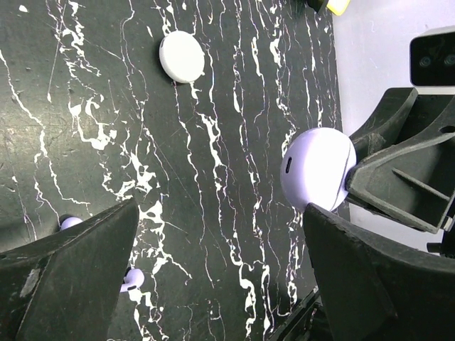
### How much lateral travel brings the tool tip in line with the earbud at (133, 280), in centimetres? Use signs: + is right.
-7.5

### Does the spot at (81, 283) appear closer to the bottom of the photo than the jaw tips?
yes

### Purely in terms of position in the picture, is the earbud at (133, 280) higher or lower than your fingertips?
lower

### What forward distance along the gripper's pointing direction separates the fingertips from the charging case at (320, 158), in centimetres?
1.9

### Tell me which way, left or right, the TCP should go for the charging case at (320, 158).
right

